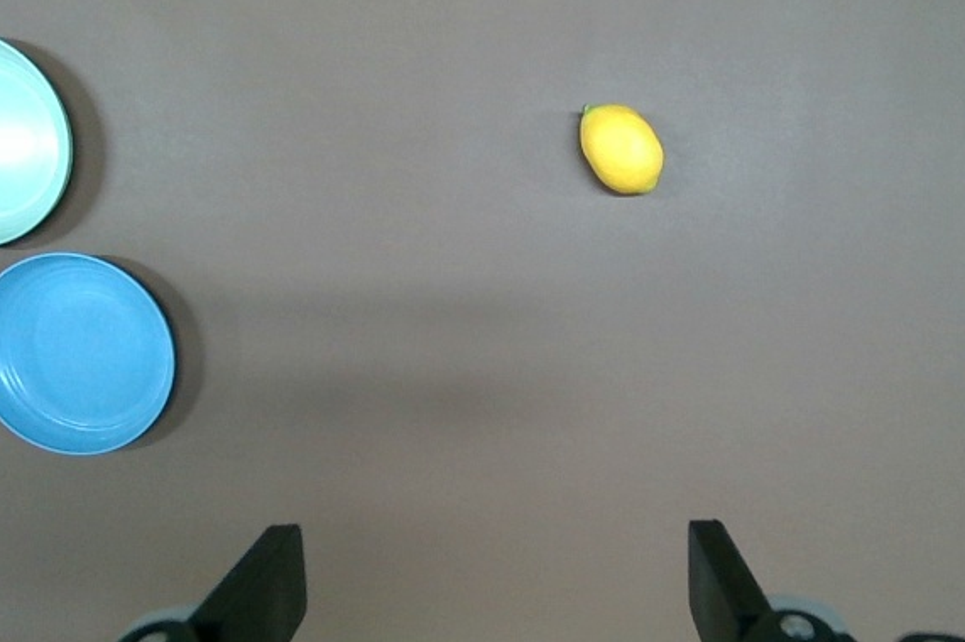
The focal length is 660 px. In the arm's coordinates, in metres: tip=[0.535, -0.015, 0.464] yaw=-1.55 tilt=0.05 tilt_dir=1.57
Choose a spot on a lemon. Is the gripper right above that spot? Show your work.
Lemon: at (622, 147)
Spot straight below the gripper: (548, 299)
Offset right in the picture ≈ 0.066 m
Offset up in the picture ≈ 0.136 m
Picture right, in the arm's axes = (cos(yaw), sin(yaw)) = (cos(-1.55), sin(-1.55)) = (0.021, -1.000)
Picture up, in the arm's axes = (-sin(yaw), cos(yaw)) = (1.000, 0.021)
Move = offset right × picture right + offset up × picture up = 0.066 × (0.021, -1.000) + 0.136 × (1.000, 0.021) = (0.137, -0.063) m
Target = tip + move = (0.535, -0.015) + (0.137, -0.063) = (0.672, -0.078) m
Length of the move = √(0.137² + (-0.063)²) = 0.151 m
Lined up (within 0.02 m)? 0.151 ≥ 0.02, so no
